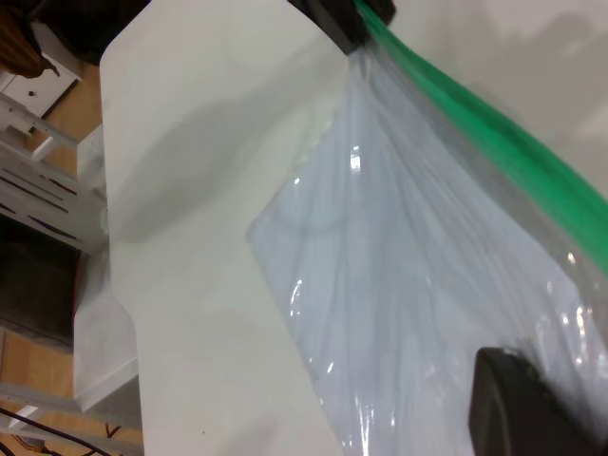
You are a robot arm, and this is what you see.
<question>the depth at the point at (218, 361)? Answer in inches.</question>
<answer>Approximately 15.0 inches.</answer>
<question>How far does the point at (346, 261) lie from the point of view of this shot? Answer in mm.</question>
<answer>That's 350 millimetres.</answer>
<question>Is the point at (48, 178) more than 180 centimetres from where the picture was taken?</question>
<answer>No</answer>
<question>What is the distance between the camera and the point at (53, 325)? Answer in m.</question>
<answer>Depth: 1.112 metres.</answer>
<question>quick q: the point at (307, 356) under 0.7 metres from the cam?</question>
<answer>Yes</answer>
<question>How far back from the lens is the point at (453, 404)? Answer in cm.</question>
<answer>Around 27.8 centimetres.</answer>
